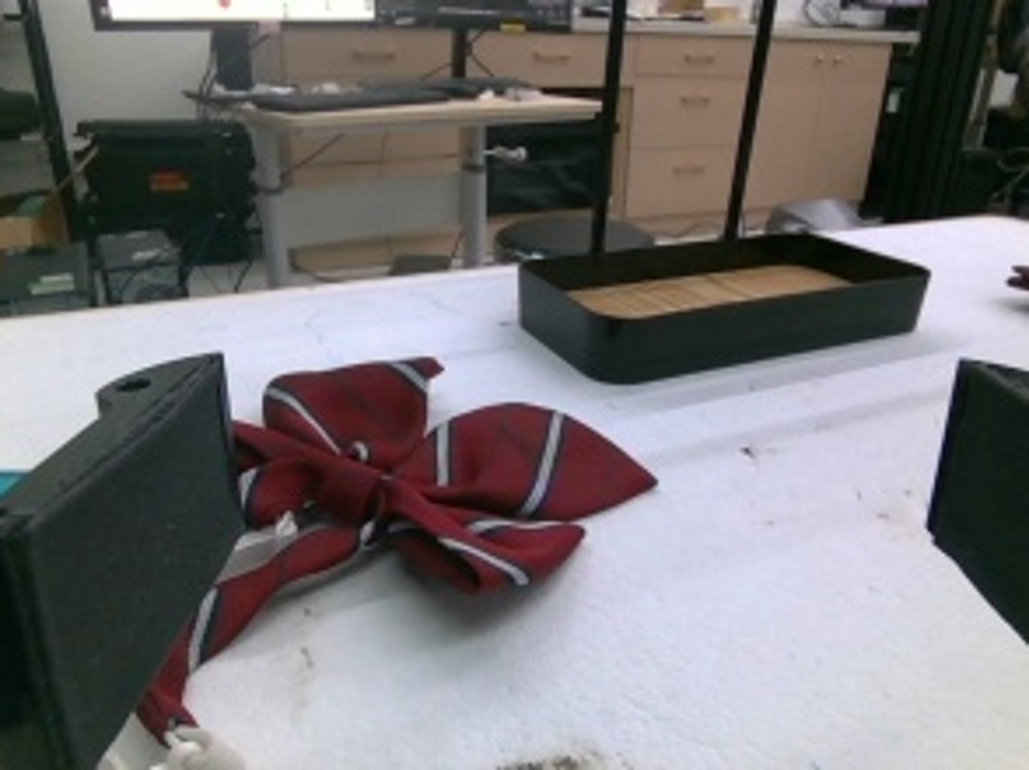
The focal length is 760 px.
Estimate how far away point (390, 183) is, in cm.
201.2
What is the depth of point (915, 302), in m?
0.381
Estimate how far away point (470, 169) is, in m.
2.085
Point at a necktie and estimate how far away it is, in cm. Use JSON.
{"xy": [463, 495], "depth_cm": 22.2}
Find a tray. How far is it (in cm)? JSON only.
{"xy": [673, 323], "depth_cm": 31.9}
